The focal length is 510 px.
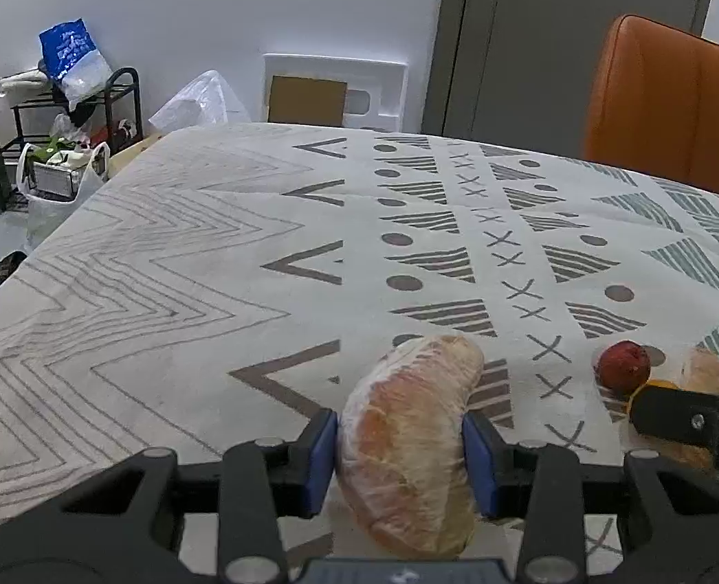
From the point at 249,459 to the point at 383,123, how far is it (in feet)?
5.33

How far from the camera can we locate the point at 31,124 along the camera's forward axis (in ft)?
5.15

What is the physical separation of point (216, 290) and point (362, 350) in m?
0.08

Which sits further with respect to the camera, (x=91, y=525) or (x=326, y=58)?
(x=326, y=58)

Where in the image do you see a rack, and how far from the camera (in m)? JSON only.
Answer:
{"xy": [131, 99], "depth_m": 1.591}

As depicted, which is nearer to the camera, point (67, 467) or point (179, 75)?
point (67, 467)

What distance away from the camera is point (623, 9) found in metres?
1.30

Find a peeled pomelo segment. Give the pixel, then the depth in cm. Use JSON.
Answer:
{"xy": [409, 426], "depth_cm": 13.6}

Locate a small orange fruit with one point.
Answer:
(640, 394)

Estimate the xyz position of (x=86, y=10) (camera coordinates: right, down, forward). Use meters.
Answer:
(-0.981, -0.983, 1.412)

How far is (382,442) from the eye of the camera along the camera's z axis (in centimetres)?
13.2

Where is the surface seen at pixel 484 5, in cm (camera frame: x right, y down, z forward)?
(37.1, -89.2, 137.3)

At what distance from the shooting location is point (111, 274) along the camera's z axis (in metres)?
0.25

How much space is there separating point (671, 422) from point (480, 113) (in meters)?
1.59

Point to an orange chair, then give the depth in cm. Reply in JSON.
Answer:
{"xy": [698, 117], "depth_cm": 63.9}

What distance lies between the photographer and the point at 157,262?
0.26 m

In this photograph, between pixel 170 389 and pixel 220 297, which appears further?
pixel 220 297

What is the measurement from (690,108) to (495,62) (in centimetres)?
96.4

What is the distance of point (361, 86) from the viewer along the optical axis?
1549mm

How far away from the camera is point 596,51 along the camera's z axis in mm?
1403

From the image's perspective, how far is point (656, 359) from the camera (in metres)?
0.23
